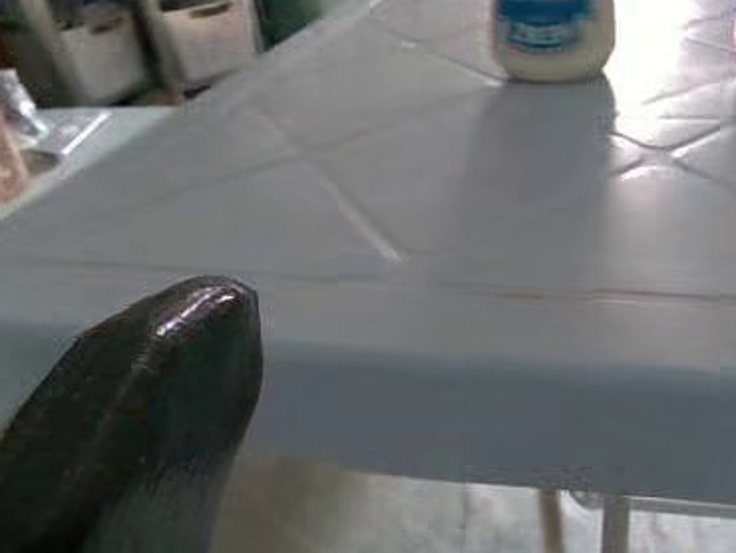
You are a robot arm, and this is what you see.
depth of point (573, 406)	197 mm.
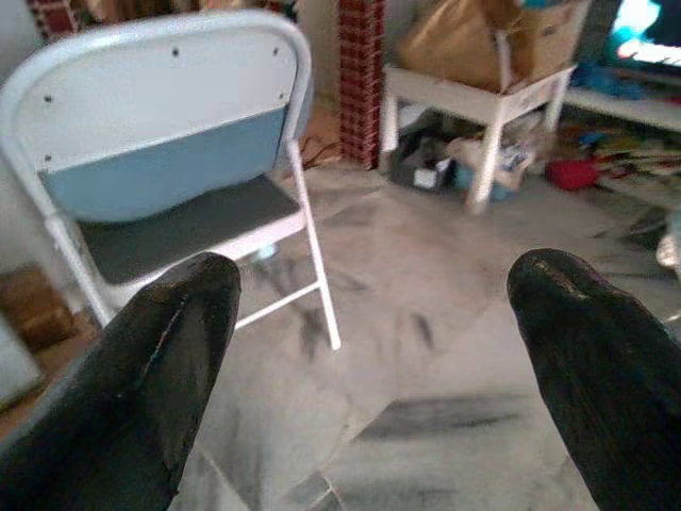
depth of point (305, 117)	815 mm.
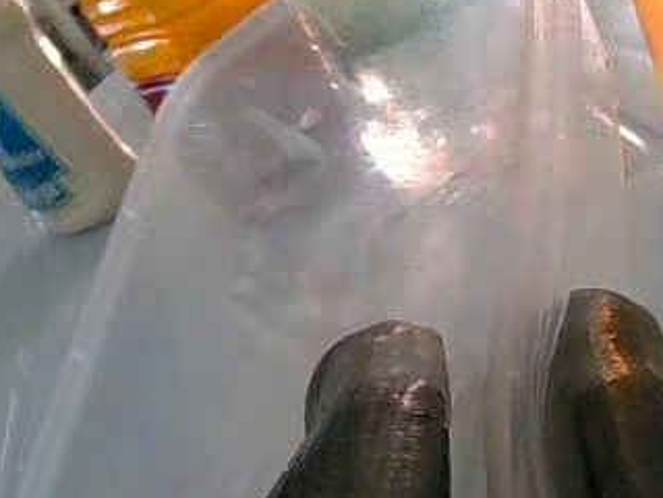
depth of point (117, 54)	297 mm.
